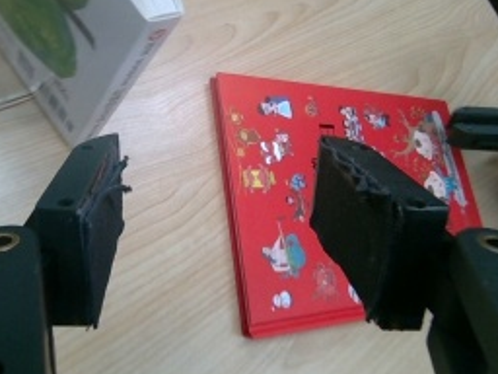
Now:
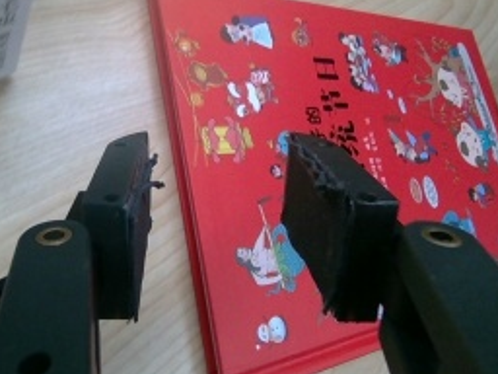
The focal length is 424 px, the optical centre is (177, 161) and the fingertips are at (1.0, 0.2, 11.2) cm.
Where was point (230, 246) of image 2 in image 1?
[258, 245]
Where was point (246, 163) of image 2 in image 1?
[270, 194]
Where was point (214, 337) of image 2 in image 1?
[246, 299]
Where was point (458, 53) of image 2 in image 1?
[432, 119]
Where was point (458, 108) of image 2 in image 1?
[428, 160]
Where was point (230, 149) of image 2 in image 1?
[260, 184]
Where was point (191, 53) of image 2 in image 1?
[238, 122]
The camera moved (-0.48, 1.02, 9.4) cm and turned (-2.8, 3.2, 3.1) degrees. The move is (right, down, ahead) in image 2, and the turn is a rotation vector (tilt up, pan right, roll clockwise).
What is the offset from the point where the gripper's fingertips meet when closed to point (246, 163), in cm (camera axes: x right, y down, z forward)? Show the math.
Same point in image 1: (270, 194)
Lens distortion: small
Without the rotation = (270, 194) rotated by (2.8, -3.2, -3.1) degrees = (246, 169)
Parallax in y = 169 - 163 = 6 px, too small to triangulate
Estimated depth ~ 18.5 cm
Right of the camera = (x - centre x) * depth / focal length = (246 - 177) * 18.5 / 424 = 3.0 cm
Down from the camera = (y - centre y) * depth / focal length = (163 - 161) * 18.5 / 424 = 0.1 cm
Offset = (right, down, depth) - fingertips = (3.0, 0.1, 18.5) - (1.0, 0.2, 11.2) = (2.0, -0.1, 7.3) cm
Between the fingers? no
